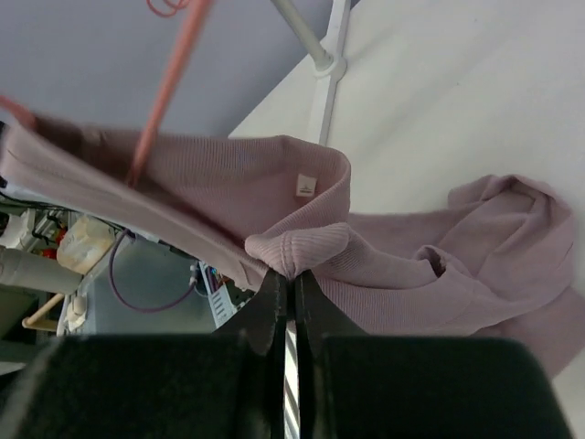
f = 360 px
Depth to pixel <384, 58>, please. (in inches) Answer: 22.9in
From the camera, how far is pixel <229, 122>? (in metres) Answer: 0.800m
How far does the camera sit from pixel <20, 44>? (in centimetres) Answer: 55.3cm
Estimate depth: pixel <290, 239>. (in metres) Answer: 0.139m
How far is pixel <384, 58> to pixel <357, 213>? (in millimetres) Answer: 278mm
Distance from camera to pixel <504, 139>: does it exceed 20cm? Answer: yep
